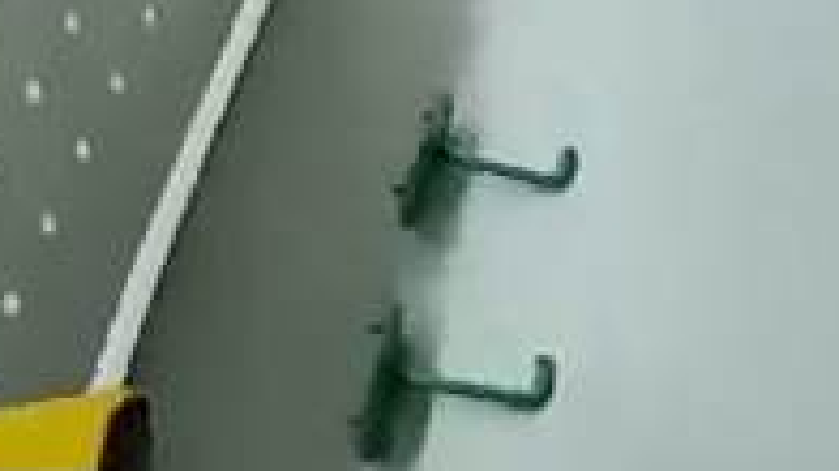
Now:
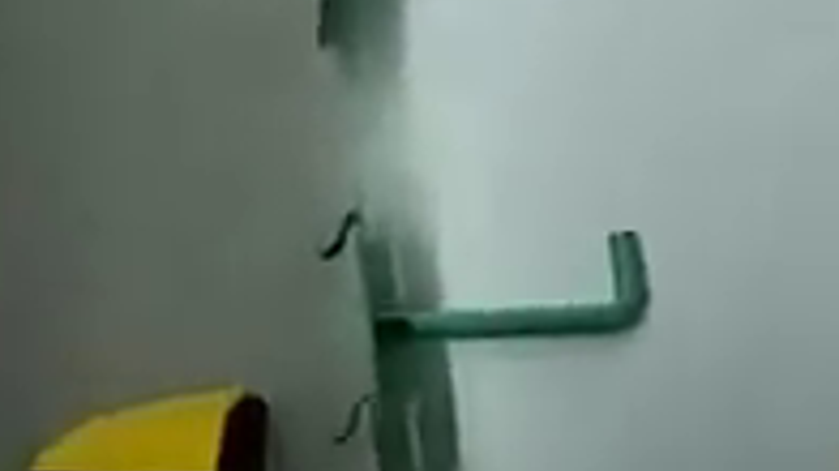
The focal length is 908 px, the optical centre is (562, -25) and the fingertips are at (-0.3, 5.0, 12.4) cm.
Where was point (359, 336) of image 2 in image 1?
[376, 379]
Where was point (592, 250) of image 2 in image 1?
[525, 360]
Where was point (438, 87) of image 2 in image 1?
[471, 269]
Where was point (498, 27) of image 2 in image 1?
[513, 233]
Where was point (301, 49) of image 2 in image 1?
[392, 230]
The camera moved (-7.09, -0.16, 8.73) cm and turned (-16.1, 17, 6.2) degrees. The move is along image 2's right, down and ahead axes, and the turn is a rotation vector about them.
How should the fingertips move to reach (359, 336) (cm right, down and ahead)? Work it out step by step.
Match in image 1: (376, 379)
Lens distortion: large, but it mostly cancels out here
Corrected for the turn = (376, 379) rotated by (16.1, -17, -6.2) degrees = (132, 157)
Disparity in x = 132 - 359 = -227 px
Pixels from centre = 132 - 562 = -430 px
Depth = (focal length × move right - pixels from centre × move ahead) / disparity = (908 × (-7.09) - (-430) × 8.73) / (-227) = (-6437.72 - (-3753.9)) / (-227) = -2683.82 / (-227) = 11.8 cm
Right of the camera ≈ -2.9 cm
Down from the camera ≈ 5.1 cm
From the fingertips = (right, down, depth) - fingertips = (-2.9, 5.1, 11.8) - (-0.3, 5.0, 12.4) = (-2.6, 0.1, -0.6) cm
Between the fingers? maybe
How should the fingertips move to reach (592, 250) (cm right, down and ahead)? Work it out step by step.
Match in image 1: (525, 360)
Lens distortion: large, but it mostly cancels out here
Corrected for the turn = (525, 360) rotated by (16.1, -17, -6.2) degrees = (284, 111)
Disparity in x = 284 - 592 = -308 px
Pixels from centre = 284 - 562 = -278 px
Depth = (focal length × move right - pixels from centre × move ahead) / disparity = (908 × (-7.09) - (-278) × 8.73) / (-308) = (-6437.72 - (-2426.94)) / (-308) = -4010.78 / (-308) = 13.0 cm
Right of the camera ≈ 0.4 cm
Down from the camera ≈ 4.1 cm
From the fingertips = (right, down, depth) - fingertips = (0.4, 4.1, 13.0) - (-0.3, 5.0, 12.4) = (0.7, -0.9, 0.6) cm
Between the fingers? maybe
